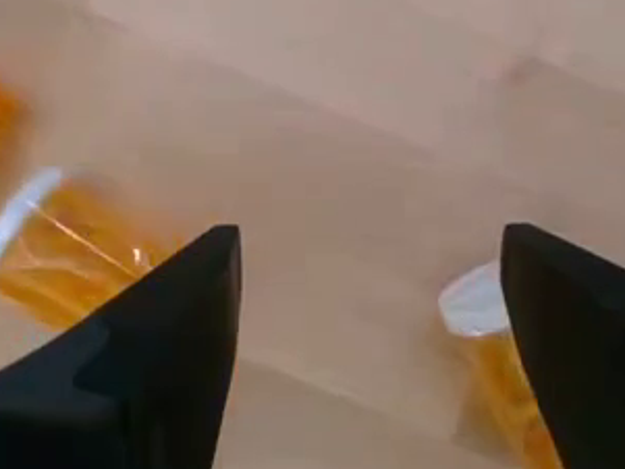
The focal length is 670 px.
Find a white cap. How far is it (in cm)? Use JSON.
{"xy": [474, 308], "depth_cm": 24.2}
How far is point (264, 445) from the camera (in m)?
0.239
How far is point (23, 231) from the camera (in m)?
0.237
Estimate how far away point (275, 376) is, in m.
0.240
